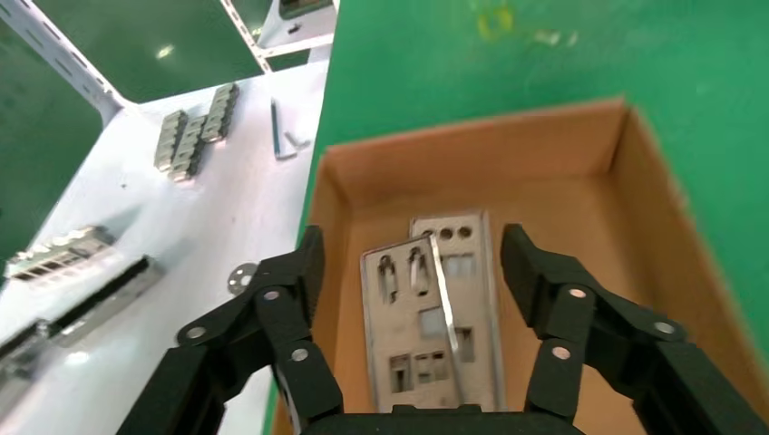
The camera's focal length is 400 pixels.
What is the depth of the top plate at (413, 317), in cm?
22.3
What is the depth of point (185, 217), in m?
0.503
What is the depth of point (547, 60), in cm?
31.4
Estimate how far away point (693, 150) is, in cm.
23.9
